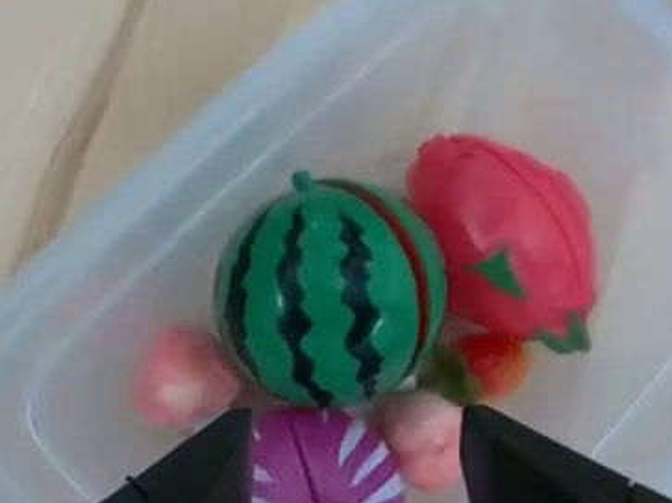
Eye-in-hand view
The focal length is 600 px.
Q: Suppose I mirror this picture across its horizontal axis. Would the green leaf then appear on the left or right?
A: right
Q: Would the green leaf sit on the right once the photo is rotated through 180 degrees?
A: no
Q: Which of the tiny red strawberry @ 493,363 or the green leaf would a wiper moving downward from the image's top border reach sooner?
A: the green leaf
